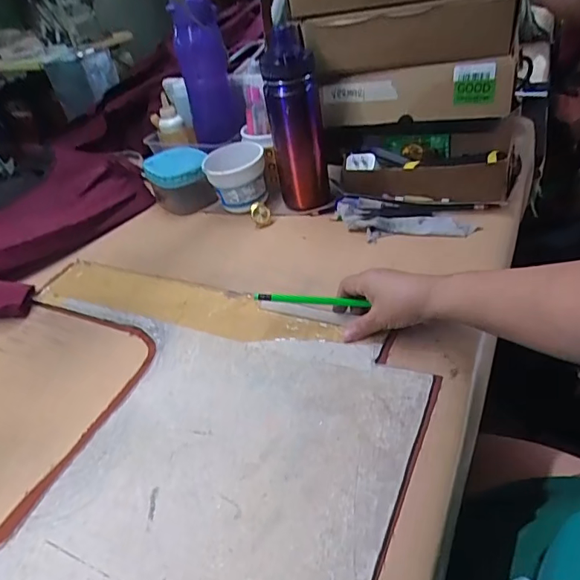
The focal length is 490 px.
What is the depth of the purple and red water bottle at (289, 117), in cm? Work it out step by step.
Edge pixels: (282, 25), (310, 210)
True size ≈ 26.4 cm
Size in pixels = √((310 − 282)² + (210 − 25)²) = 187 px
Distance = focal length × true size / size in pixels = 490 × 26.4 / 187 = 69.2 cm
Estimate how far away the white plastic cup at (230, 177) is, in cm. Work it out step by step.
Edge pixels: (241, 140), (241, 213)
True size ≈ 11.2 cm
Size in pixels = 213 − 140 = 73 px
Distance = focal length × true size / size in pixels = 490 × 11.2 / 73 = 75.2 cm
